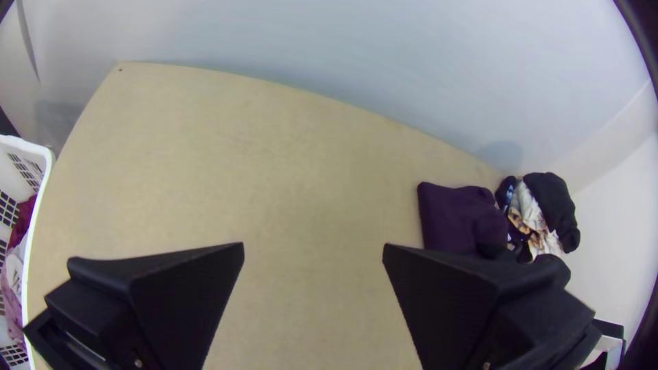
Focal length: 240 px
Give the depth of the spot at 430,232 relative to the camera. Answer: Its depth is about 36.1 centimetres.
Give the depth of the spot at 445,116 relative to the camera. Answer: Its depth is about 49.1 centimetres.
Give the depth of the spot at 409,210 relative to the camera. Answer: Its depth is about 38.2 centimetres.
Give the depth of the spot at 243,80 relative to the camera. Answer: Its depth is about 37.8 centimetres.
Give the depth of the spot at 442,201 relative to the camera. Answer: Its depth is about 39.6 centimetres.
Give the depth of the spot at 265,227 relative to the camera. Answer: Its depth is about 29.1 centimetres.
